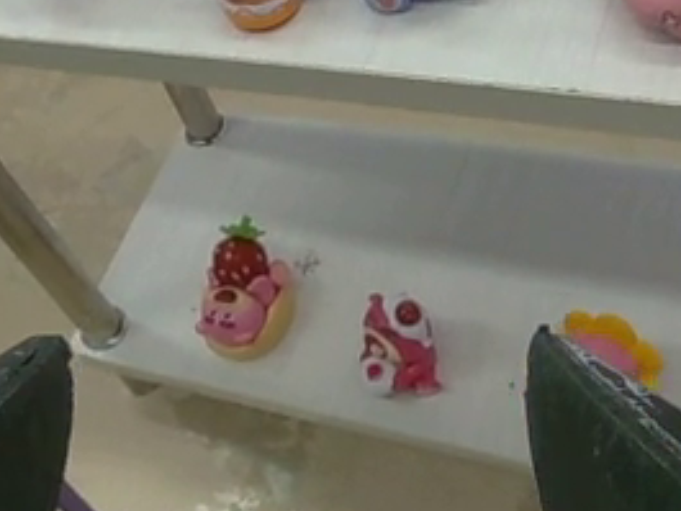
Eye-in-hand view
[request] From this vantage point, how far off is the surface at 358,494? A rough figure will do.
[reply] around 23 inches
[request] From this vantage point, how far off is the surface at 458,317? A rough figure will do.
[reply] around 22 inches
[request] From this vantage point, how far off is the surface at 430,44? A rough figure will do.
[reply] around 11 inches
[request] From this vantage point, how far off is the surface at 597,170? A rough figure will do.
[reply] around 24 inches
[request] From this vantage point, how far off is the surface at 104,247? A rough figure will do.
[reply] around 29 inches
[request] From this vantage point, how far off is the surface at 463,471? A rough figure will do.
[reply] around 23 inches
